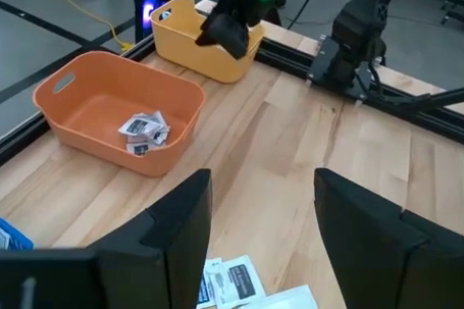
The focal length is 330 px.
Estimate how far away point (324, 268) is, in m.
0.406
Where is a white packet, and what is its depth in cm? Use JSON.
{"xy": [238, 288], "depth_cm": 37.0}
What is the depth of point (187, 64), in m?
0.631
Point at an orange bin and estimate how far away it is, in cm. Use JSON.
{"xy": [104, 89], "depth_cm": 53.0}
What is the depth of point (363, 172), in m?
0.533
